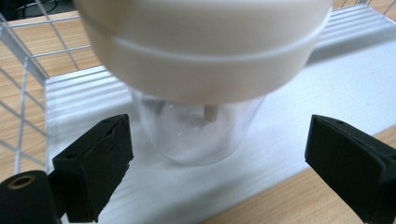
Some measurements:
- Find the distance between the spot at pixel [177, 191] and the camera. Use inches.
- 5.0 in
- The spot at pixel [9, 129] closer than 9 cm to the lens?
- No
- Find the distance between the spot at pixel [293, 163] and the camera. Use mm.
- 143 mm
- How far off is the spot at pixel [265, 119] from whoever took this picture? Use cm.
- 16.1 cm
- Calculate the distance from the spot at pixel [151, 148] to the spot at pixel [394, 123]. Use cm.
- 19.8 cm
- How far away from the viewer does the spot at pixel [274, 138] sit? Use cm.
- 15.2 cm
